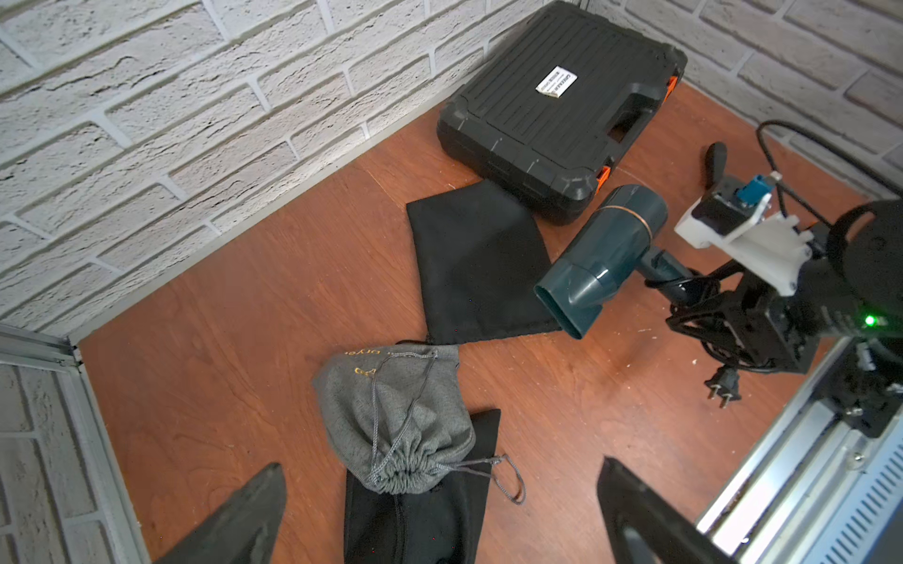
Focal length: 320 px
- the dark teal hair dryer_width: 6.6 cm
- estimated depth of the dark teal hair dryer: 32.2 cm
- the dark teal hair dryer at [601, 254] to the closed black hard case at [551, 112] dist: 29.6 cm
